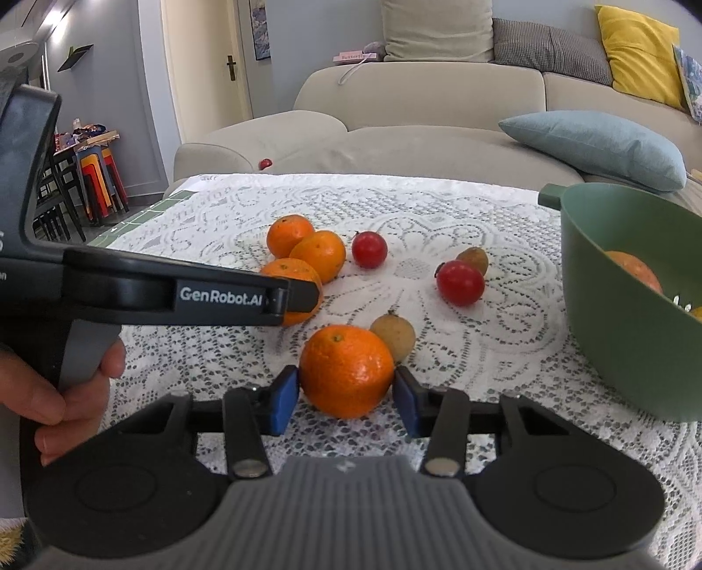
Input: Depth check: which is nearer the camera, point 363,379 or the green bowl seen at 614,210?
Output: point 363,379
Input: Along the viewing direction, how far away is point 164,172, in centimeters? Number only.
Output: 197.6
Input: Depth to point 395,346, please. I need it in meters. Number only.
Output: 0.173
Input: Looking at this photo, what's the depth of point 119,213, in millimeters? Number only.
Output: 2176
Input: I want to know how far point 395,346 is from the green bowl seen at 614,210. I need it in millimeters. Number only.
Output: 213
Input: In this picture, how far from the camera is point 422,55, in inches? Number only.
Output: 39.3
